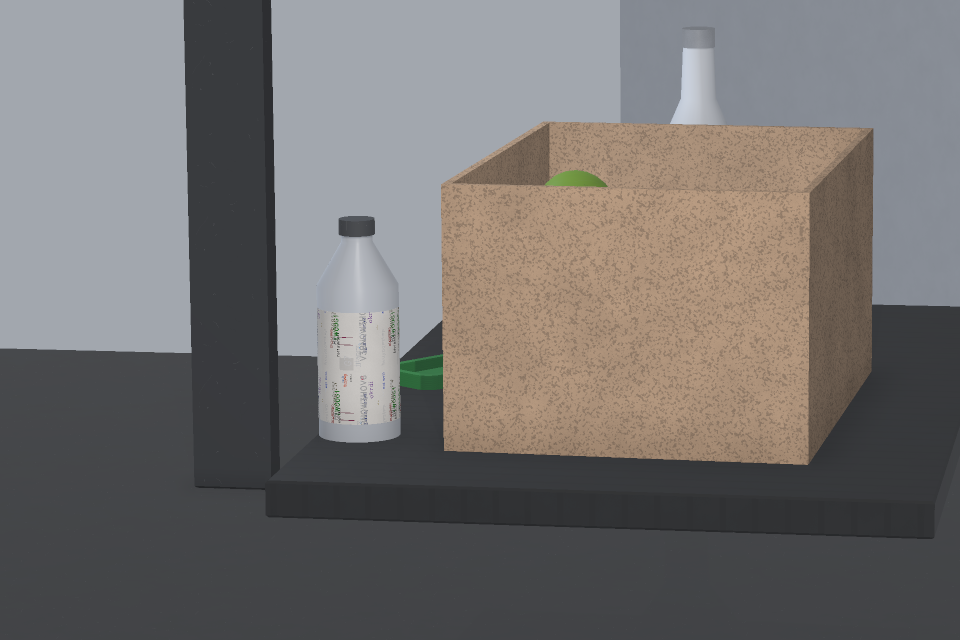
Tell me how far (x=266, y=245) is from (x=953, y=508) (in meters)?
1.27

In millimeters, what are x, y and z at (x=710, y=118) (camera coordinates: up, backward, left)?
(182, -3574, -209)

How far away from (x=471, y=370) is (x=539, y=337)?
0.06 meters

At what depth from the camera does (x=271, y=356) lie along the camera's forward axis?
22.666 feet

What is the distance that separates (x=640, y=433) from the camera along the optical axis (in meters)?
3.19

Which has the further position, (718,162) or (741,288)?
(718,162)

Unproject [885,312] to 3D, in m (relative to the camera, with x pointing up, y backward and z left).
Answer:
(0.007, -3.839, -0.394)

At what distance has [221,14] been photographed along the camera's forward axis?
6.80m

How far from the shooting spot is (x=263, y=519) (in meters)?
6.71

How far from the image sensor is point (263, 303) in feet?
22.55

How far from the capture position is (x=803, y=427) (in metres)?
3.16

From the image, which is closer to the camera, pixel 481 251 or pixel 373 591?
pixel 481 251

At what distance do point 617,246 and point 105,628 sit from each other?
2.96 meters

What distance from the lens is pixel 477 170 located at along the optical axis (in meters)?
3.29

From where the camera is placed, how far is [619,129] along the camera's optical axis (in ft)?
11.65

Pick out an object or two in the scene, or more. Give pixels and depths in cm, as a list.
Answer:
- bottle (358, 340): 324.8 cm

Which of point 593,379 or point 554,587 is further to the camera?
point 554,587

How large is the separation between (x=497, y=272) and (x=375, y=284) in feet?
0.38
